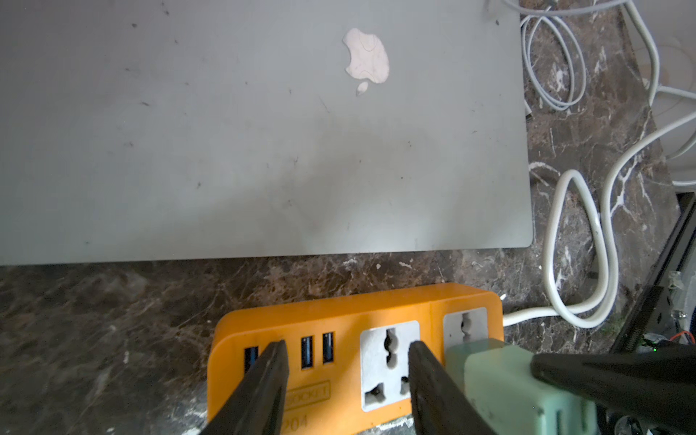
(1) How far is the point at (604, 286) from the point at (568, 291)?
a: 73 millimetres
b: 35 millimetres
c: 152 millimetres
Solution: b: 35 millimetres
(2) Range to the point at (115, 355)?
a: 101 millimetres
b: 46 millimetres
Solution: a: 101 millimetres
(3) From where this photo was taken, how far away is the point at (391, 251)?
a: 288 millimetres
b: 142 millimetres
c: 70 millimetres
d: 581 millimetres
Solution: b: 142 millimetres
